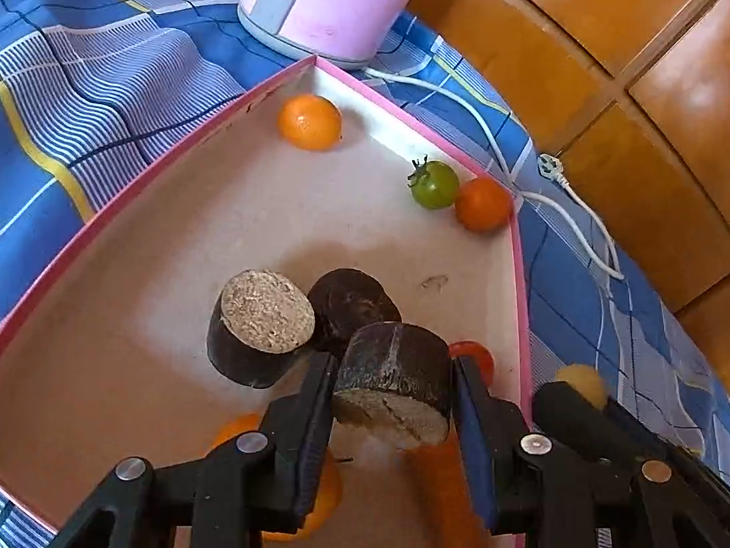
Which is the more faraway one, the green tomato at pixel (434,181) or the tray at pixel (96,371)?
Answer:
green tomato
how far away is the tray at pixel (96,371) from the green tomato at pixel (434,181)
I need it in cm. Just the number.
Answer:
21.4
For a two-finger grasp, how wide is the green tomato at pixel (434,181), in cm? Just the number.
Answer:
3.3
